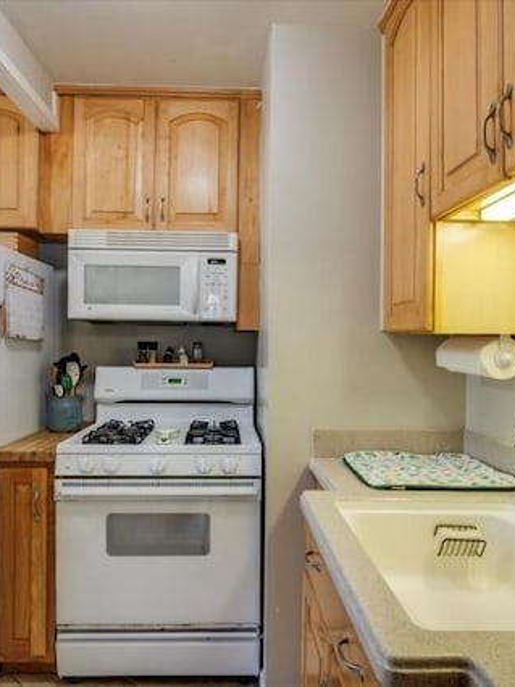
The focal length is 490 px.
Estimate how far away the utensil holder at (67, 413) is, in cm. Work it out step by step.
Endpoints: (65, 396), (65, 432)
Physical span: about 16.5 cm
Apparent span = 432 - 396 = 36 px
Depth = focal length * physical span / apparent span = 490 * 16.5 / 36 = 224.6 cm
